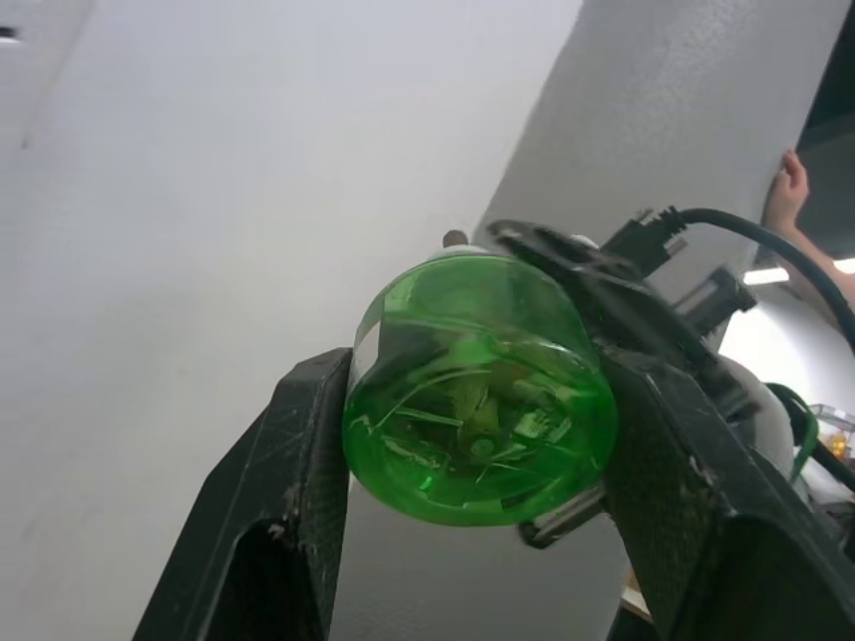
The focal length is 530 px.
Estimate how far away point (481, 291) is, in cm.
8.8
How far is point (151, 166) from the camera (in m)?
0.200
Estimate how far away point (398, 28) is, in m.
0.324
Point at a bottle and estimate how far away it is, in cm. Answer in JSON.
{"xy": [468, 386], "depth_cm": 7.7}
